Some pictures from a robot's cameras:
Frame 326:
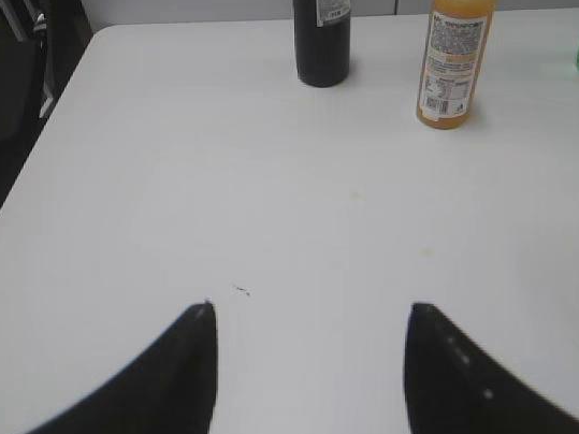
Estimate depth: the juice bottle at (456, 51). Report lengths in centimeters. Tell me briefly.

It's roughly 44.1 centimetres from the lens.

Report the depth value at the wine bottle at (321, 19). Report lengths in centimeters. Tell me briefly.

Roughly 50.8 centimetres.

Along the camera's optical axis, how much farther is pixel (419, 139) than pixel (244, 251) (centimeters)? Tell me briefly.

The gap is 8.0 centimetres.

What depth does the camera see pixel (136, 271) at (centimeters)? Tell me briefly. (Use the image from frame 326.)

It's about 41.8 centimetres away.

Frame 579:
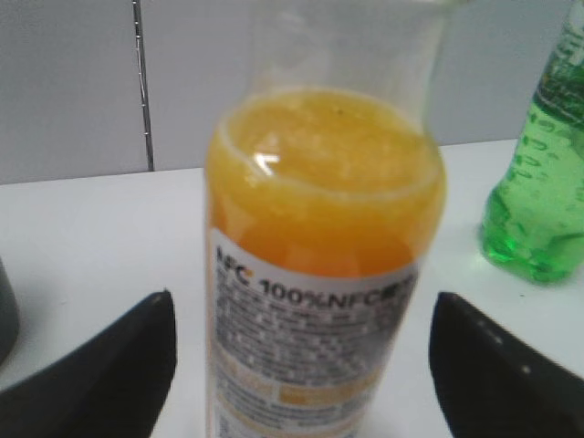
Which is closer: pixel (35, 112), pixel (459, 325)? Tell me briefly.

Pixel (459, 325) sits closer.

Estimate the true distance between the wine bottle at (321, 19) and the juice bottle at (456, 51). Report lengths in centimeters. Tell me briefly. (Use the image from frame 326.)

roughly 13.8 centimetres

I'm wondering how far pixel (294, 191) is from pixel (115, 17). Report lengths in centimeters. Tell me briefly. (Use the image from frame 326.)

Best guess: 37.2 centimetres.

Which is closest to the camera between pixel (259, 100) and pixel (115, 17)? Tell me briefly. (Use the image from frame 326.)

The nearer one is pixel (259, 100).

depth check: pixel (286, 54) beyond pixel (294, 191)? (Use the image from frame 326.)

Yep

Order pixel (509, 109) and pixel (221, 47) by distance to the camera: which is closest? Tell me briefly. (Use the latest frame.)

I'd say pixel (221, 47).

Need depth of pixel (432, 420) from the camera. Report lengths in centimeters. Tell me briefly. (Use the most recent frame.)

Somewhere near 17.7 centimetres.

